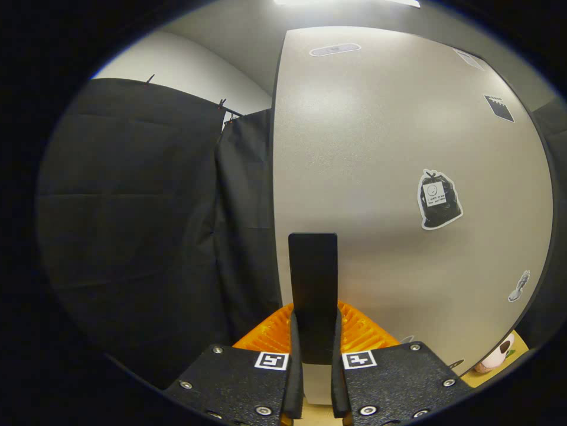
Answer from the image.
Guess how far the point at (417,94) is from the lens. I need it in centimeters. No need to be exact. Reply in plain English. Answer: I'd say 10 centimetres.
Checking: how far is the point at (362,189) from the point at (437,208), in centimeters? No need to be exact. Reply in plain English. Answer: Estimated: 6 centimetres.
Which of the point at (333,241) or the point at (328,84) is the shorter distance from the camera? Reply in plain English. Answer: The point at (333,241) is the nearer one.
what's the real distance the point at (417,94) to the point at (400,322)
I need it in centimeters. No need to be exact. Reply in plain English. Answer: That's roughly 24 centimetres.
